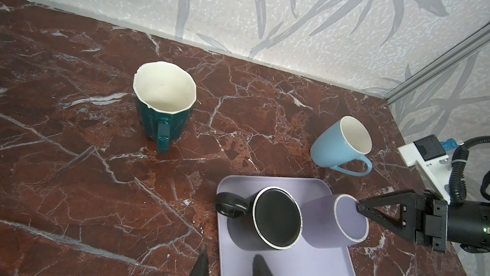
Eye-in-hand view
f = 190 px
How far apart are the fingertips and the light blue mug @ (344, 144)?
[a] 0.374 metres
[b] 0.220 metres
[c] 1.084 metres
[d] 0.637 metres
[a] 0.374 metres
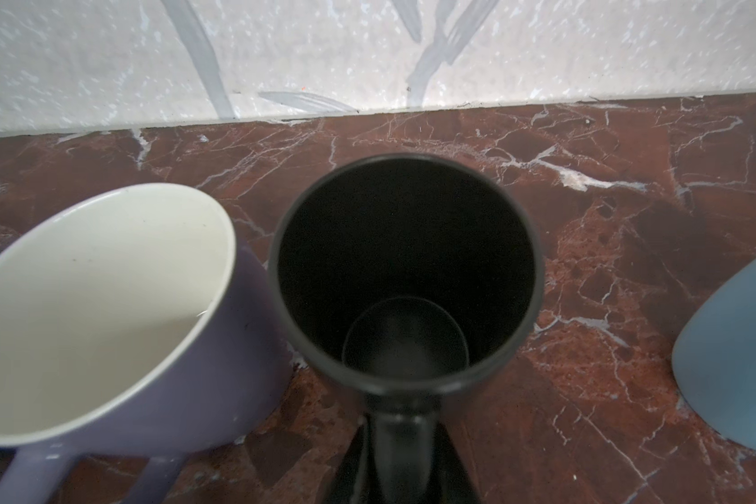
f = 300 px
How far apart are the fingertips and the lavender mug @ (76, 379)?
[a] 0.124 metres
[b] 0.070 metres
[a] 0.124 metres
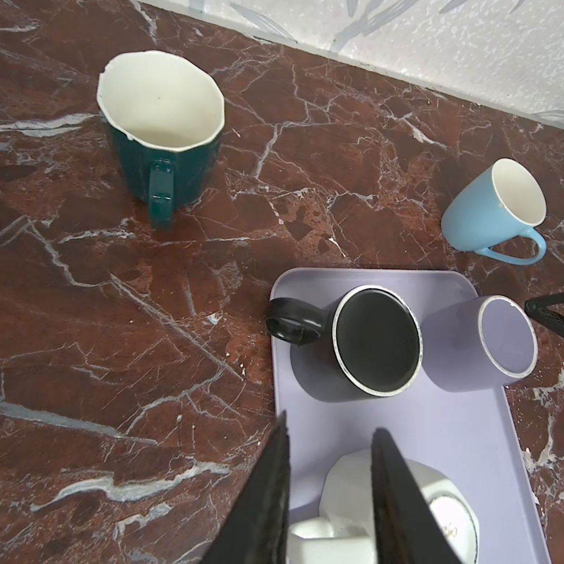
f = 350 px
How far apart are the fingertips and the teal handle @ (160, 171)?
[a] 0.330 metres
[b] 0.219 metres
[b] 0.219 metres
